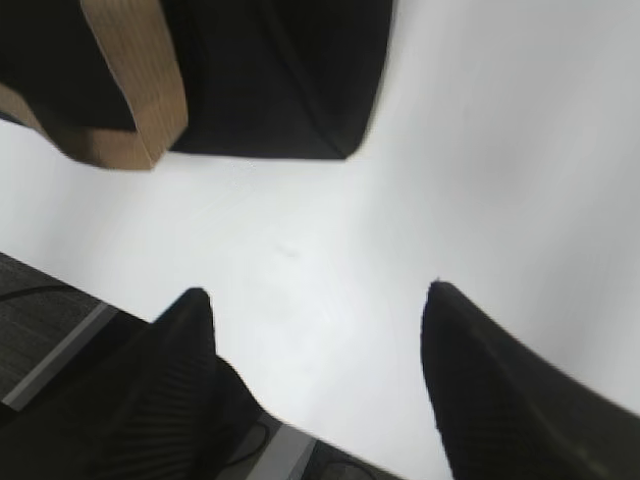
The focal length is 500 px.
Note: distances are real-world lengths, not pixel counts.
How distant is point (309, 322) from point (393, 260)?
0.07 m

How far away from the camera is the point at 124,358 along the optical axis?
8.7 cm

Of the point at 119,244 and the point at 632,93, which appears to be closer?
the point at 632,93

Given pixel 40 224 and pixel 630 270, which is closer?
pixel 630 270

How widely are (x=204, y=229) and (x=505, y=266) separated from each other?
0.21m

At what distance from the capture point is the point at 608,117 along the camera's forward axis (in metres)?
0.29

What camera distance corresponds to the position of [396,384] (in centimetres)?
33.8

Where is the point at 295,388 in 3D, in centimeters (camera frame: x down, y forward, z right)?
(10.5, 36.0, -1.8)

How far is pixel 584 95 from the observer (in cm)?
29.5

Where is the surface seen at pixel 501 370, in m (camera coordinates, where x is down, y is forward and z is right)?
(0.021, 0.082, 0.030)

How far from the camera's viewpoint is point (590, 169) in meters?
0.30

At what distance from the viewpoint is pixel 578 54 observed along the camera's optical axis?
29.4 cm

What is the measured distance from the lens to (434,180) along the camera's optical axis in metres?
0.32

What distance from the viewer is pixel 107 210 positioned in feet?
1.25

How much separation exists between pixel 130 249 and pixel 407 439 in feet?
0.79

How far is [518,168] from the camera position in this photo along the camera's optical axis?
308mm

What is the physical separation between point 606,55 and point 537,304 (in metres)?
0.15

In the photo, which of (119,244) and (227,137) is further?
(119,244)

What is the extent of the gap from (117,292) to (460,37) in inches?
11.99

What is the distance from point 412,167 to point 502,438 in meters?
0.26

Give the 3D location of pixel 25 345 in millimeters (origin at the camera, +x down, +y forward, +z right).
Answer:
(294, 1420, -818)
